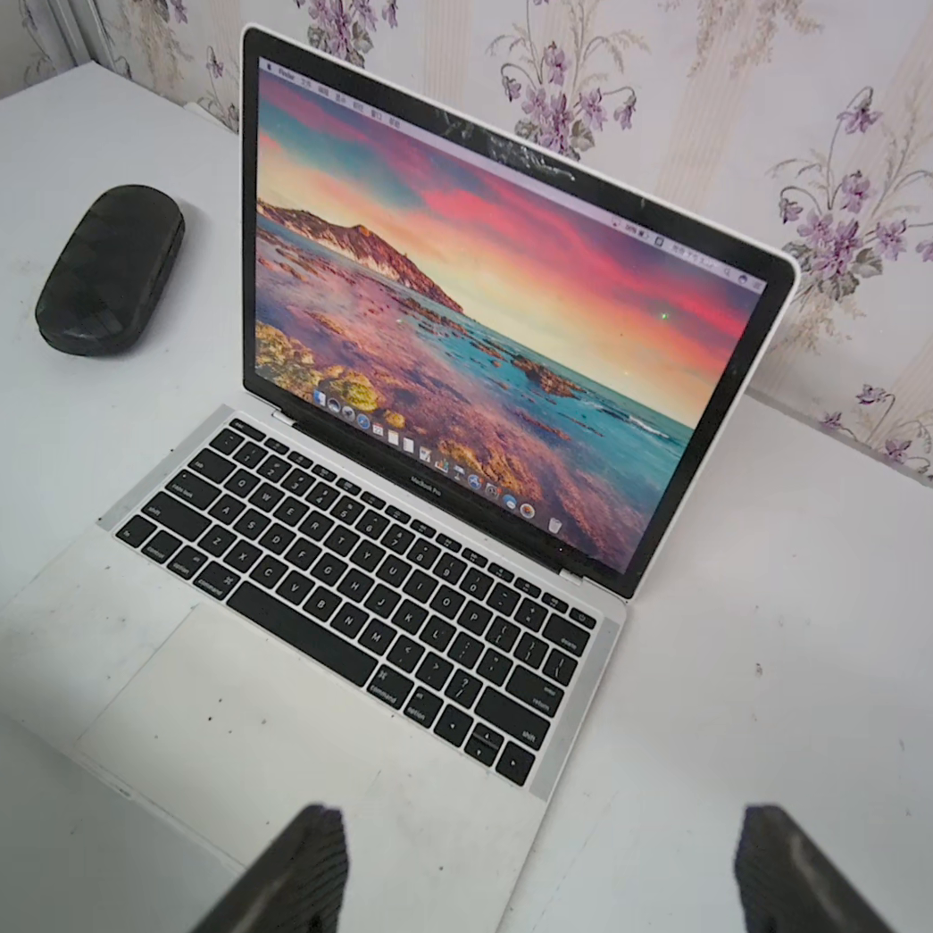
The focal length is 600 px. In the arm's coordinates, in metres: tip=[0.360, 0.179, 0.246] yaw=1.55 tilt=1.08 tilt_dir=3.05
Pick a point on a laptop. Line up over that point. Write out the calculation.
Laptop: pixel (188, 696)
Spot straight below the gripper: (465, 908)
Offset right in the picture ≈ -0.153 m
Offset up in the picture ≈ 0.086 m
Picture right, in the arm's axes = (cos(yaw), sin(yaw)) = (cos(1.55), sin(1.55)) = (0.021, 1.000)
Picture up, in the arm's axes = (-sin(yaw), cos(yaw)) = (-1.000, 0.021)
Move = offset right × picture right + offset up × picture up = -0.153 × (0.021, 1.000) + 0.086 × (-1.000, 0.021) = (-0.089, -0.151) m
Goal = tip + move = (0.360, 0.179) + (-0.089, -0.151) = (0.271, 0.028) m
Distance to move = √((-0.089)² + (-0.151)²) = 0.175 m
Lined up to begin with (within 0.02 m)? 0.175 ≥ 0.02, so no
